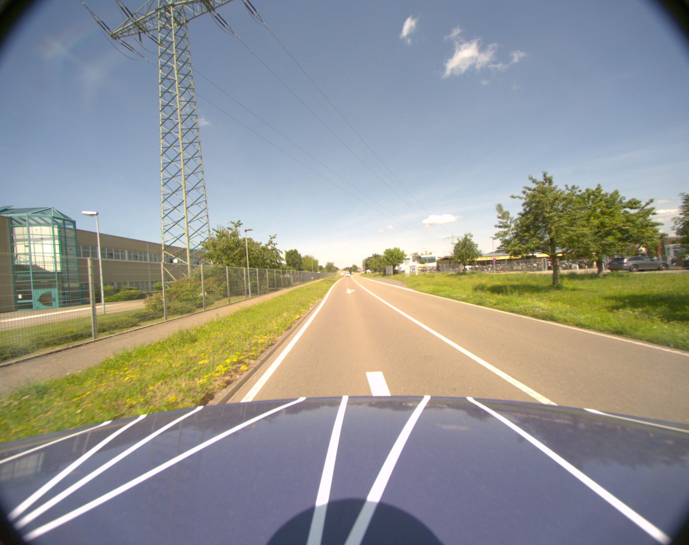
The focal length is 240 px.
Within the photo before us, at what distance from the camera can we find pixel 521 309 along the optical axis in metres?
8.52

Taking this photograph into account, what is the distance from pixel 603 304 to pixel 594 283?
819 centimetres

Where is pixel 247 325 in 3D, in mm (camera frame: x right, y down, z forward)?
(-3056, 1569, 7546)

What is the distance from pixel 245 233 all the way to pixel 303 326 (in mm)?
11972

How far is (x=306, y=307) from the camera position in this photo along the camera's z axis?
11084 mm

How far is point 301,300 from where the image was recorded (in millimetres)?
14742

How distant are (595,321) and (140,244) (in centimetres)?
5877

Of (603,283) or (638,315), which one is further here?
(603,283)

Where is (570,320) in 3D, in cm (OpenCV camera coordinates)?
(620, 124, 668)

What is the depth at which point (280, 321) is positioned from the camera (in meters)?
7.85

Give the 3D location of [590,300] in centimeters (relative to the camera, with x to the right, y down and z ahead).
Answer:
(975, 102, 964)

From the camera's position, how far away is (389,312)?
9.98m

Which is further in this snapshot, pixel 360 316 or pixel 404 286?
pixel 404 286

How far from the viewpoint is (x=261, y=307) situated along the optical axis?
37.3 feet

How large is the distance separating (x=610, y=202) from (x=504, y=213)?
309 inches

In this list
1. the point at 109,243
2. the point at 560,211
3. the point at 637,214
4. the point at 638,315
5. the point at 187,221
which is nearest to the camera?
the point at 638,315

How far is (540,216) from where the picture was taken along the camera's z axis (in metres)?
11.2

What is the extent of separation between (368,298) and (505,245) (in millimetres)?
8197

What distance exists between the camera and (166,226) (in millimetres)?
23303

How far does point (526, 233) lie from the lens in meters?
11.9

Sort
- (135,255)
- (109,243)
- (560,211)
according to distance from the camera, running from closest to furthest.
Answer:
(560,211), (109,243), (135,255)

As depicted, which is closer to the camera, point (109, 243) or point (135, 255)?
point (109, 243)

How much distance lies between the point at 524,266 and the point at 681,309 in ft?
153
